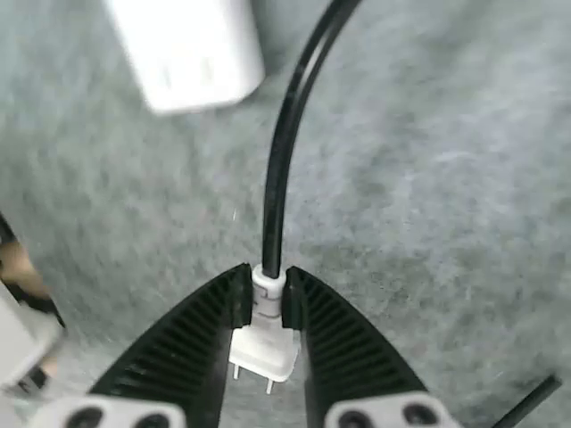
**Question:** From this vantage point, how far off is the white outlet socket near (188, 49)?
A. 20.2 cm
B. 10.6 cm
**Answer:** B.

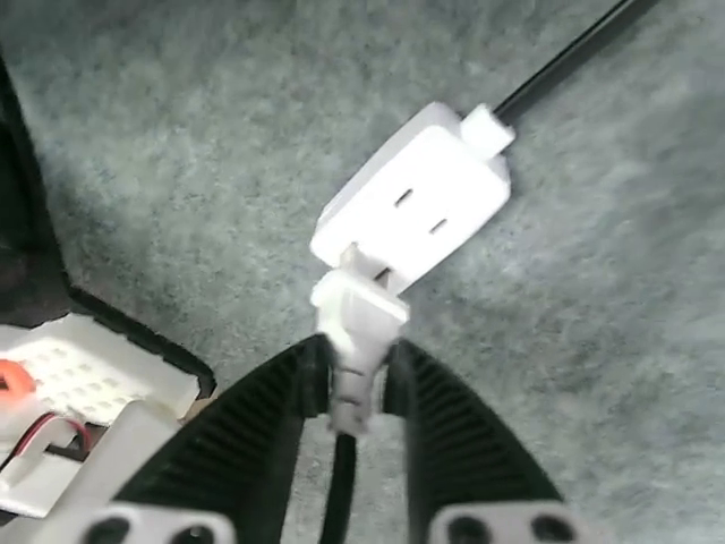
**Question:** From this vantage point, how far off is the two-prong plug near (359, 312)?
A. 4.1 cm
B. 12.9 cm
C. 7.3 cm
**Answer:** B.

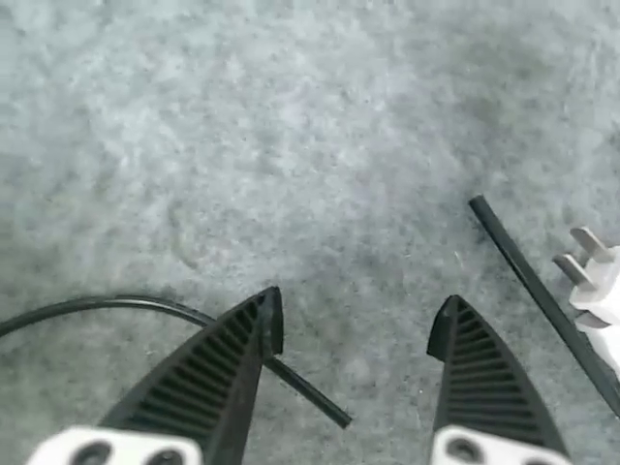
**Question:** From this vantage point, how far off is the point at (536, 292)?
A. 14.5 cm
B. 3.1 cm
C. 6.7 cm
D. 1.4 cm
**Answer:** A.

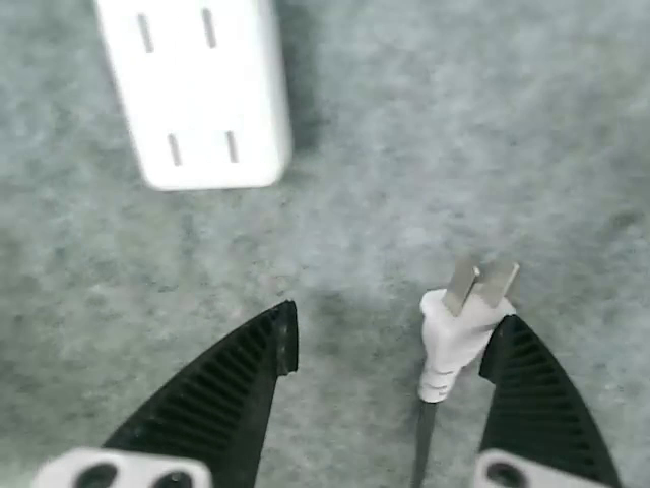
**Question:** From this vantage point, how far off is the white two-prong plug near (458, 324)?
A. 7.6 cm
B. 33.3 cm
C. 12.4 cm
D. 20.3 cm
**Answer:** C.

